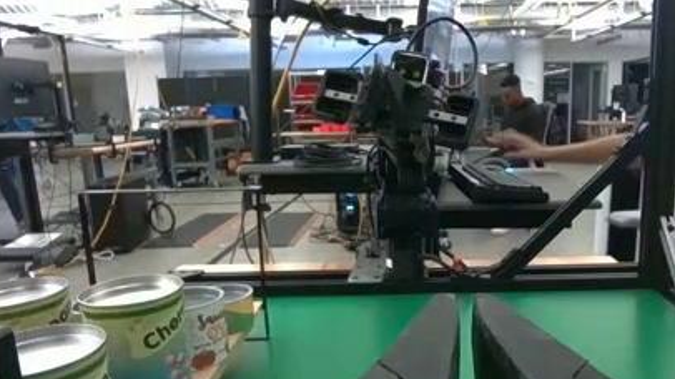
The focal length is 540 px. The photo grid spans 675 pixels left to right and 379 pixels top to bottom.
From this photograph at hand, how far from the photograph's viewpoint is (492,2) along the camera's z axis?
4.666m

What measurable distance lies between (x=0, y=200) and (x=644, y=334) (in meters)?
5.328

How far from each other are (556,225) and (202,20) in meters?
4.906

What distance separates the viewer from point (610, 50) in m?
4.571

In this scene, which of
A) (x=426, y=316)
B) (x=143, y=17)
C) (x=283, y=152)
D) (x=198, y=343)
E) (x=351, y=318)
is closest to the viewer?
(x=426, y=316)

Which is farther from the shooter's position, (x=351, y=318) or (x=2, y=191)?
(x=2, y=191)

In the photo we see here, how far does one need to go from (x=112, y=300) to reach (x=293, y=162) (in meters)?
0.895

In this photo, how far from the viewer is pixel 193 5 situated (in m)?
4.949

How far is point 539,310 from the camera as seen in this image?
0.674m

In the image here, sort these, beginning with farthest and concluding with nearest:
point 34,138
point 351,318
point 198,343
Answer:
1. point 34,138
2. point 351,318
3. point 198,343

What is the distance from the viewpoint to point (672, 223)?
2.314 ft

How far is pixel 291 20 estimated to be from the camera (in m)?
1.275

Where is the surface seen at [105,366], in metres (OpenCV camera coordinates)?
(-0.128, 0.099, 0.314)

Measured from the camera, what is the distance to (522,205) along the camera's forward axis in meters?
1.122

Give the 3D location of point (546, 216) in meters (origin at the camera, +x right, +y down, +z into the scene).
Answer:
(0.451, 0.059, 1.115)

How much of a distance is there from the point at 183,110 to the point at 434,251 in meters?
4.881

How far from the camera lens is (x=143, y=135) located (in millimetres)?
5356

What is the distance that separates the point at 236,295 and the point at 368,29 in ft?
3.081

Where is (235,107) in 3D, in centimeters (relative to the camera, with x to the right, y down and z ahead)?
(-95.3, -78.0, 542.4)

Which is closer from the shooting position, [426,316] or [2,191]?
[426,316]

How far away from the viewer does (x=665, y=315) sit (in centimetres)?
62.7

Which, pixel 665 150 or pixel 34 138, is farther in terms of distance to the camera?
pixel 34 138

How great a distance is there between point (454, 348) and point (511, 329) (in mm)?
11
